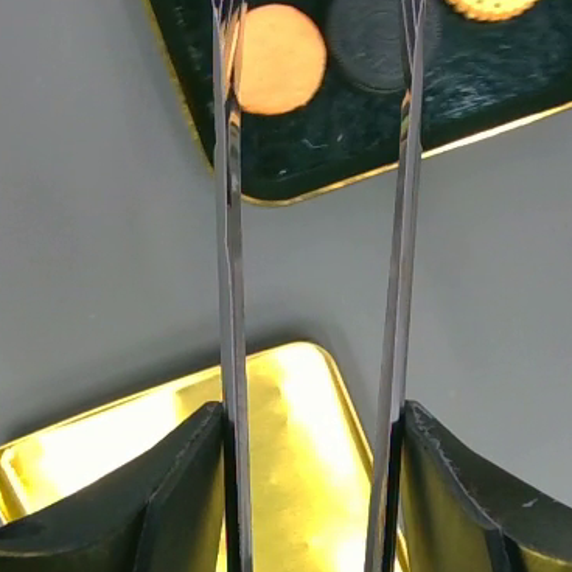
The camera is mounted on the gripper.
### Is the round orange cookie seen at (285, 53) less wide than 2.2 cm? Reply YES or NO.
NO

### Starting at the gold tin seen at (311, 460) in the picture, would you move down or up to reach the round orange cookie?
Up

